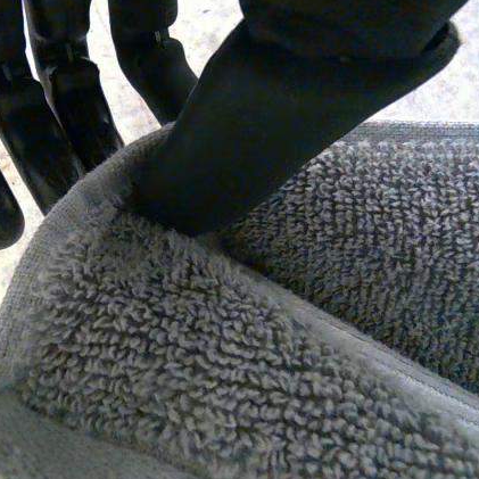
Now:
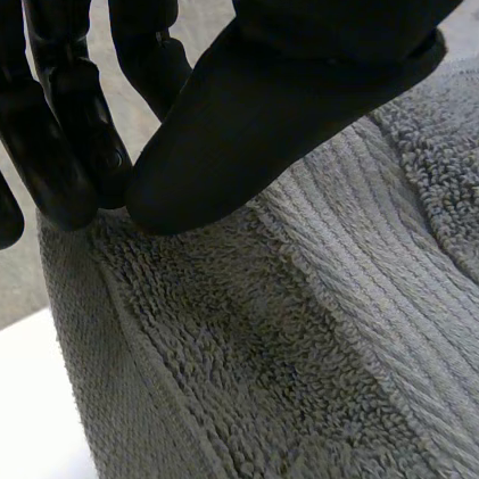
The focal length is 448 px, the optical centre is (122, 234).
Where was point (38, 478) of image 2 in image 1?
out of view
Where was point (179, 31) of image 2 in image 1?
hidden
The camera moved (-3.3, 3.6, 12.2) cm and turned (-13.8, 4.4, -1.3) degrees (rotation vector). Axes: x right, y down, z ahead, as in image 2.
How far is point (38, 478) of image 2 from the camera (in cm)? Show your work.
In image 1: out of view, so can't triangulate
Depth by eye ≈ 29.3 cm
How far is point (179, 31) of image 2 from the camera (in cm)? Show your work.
In image 1: hidden, so can't triangulate
Depth by eye ≈ 55.6 cm
